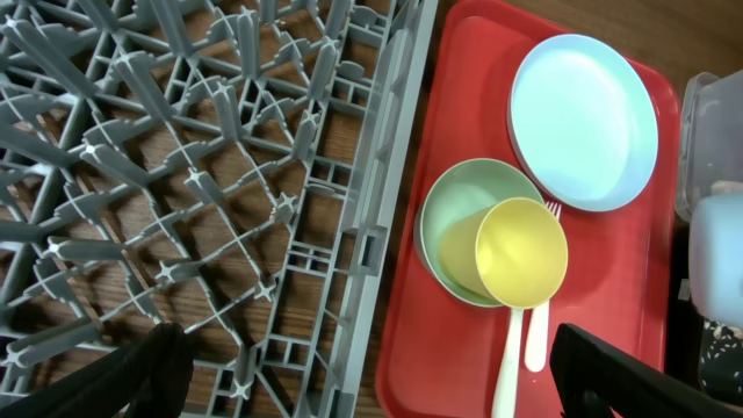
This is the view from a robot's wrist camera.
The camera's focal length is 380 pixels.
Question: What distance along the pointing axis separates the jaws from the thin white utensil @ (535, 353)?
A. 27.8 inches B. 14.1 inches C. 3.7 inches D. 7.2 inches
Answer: D.

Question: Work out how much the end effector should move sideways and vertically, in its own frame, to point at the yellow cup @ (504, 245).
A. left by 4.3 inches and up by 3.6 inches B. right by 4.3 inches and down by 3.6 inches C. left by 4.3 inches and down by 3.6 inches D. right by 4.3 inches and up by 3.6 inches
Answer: B.

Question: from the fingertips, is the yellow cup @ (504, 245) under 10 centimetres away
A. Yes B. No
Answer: B.

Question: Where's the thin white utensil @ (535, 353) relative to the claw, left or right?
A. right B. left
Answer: A.

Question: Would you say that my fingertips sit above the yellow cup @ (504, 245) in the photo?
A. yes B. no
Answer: B.

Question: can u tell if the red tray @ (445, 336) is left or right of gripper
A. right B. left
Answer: A.

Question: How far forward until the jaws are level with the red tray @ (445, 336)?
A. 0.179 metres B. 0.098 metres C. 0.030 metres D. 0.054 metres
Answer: A.

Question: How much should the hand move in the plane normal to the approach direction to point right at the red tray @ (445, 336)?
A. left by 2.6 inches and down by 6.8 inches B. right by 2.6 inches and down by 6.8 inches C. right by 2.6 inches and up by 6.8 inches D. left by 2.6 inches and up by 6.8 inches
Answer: B.

